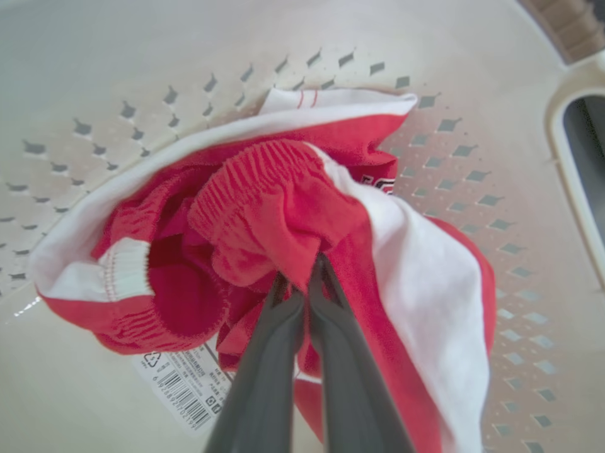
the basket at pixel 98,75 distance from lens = 74 millimetres
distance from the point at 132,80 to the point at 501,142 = 125 millimetres
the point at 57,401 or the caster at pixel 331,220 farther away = no caster in view
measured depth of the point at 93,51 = 67 millimetres
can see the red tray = no
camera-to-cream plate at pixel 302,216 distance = not in view
